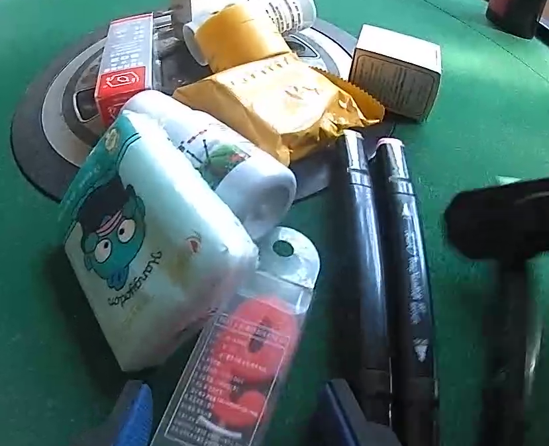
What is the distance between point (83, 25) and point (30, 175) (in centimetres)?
18.4

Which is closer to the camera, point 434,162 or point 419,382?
point 419,382

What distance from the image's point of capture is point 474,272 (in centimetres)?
15.5

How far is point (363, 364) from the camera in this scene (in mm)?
123

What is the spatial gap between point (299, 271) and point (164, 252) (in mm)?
50

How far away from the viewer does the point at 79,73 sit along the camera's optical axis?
9.25 inches

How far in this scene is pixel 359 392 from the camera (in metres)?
0.119

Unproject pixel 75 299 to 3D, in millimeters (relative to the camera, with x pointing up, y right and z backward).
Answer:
(-27, -75, -139)

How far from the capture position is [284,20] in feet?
0.742

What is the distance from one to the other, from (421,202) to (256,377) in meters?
0.109

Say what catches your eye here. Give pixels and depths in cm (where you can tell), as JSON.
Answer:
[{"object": "clear flat plastic pack", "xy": [231, 394]}, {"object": "soft pale-blue tissue pack", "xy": [152, 249], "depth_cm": 11.3}]

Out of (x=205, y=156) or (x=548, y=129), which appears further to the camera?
(x=548, y=129)

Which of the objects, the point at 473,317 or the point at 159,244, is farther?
the point at 473,317

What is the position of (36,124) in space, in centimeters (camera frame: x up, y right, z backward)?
(6.2, -13.6, -20.3)

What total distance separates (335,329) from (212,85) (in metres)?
0.110

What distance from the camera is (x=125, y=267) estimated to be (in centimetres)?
11.7

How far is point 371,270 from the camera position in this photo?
0.462ft

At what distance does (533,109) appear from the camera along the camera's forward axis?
238 millimetres
